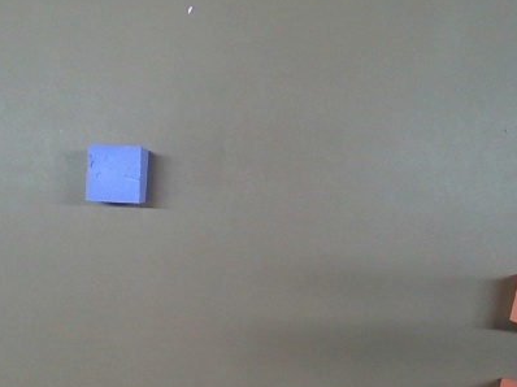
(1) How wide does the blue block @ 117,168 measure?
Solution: 64 mm
